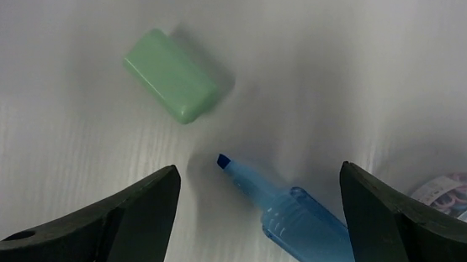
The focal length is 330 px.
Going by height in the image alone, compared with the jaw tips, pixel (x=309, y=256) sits lower.
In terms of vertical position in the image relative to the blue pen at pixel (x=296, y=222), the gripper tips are further up.
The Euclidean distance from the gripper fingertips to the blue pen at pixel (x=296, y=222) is 28 mm.
